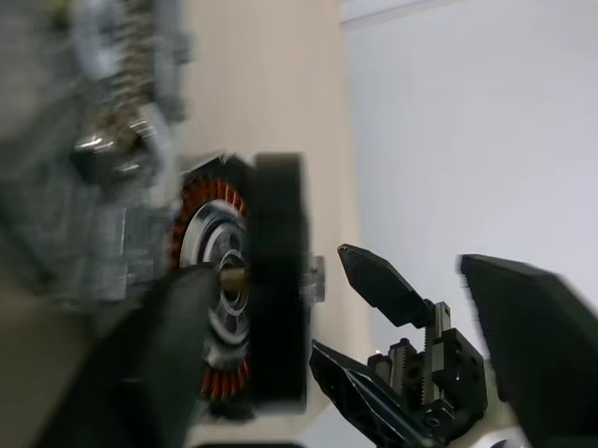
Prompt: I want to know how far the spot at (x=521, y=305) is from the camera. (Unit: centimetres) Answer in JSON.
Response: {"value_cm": 7.9}

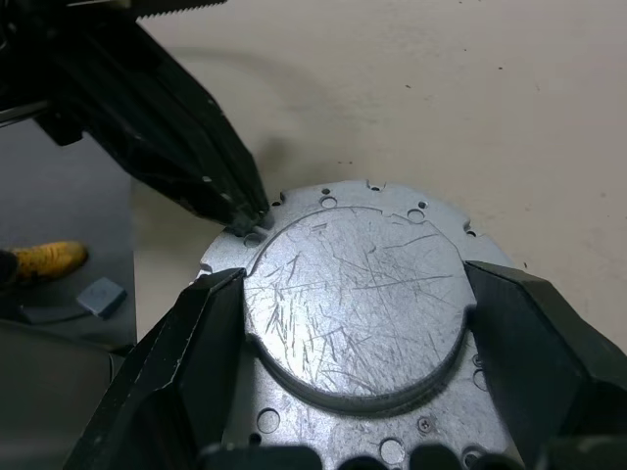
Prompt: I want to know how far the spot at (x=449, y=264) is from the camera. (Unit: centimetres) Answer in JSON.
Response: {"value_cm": 9.9}

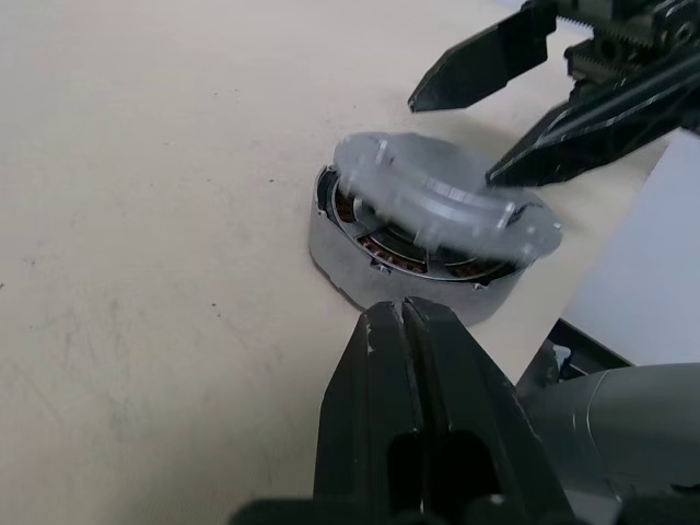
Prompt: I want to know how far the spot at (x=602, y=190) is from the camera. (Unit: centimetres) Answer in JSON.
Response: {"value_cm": 26.8}

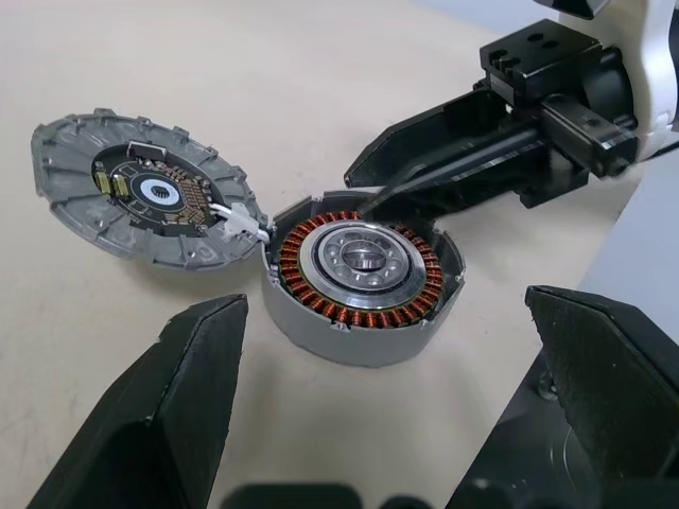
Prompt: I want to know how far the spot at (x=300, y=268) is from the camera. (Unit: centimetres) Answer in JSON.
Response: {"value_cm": 16.9}

